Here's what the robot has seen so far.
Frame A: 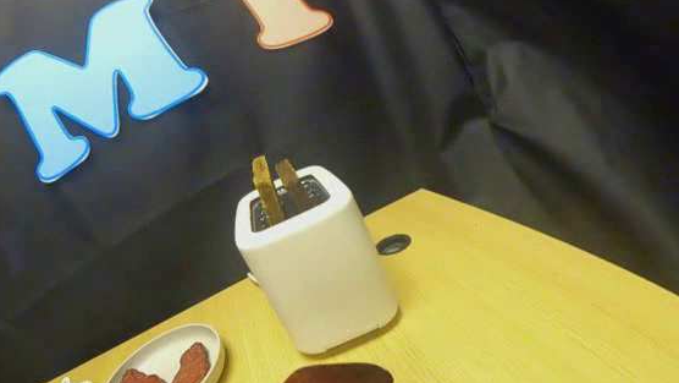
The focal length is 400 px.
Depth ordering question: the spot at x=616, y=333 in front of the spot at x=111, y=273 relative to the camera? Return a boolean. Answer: true
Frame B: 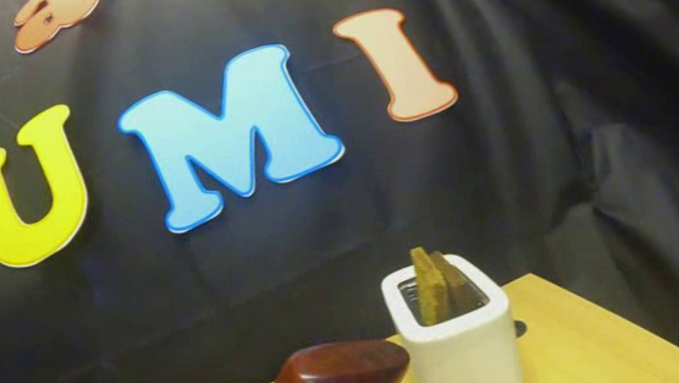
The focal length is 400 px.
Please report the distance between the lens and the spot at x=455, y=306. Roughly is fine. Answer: approximately 0.37m
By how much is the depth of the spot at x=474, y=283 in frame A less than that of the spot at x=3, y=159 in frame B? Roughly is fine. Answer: 0.19m
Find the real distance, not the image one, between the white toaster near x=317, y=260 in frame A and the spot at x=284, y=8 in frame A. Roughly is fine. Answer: approximately 0.59m
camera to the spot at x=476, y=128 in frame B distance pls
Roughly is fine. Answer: approximately 0.77m
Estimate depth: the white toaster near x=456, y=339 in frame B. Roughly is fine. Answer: approximately 0.34m
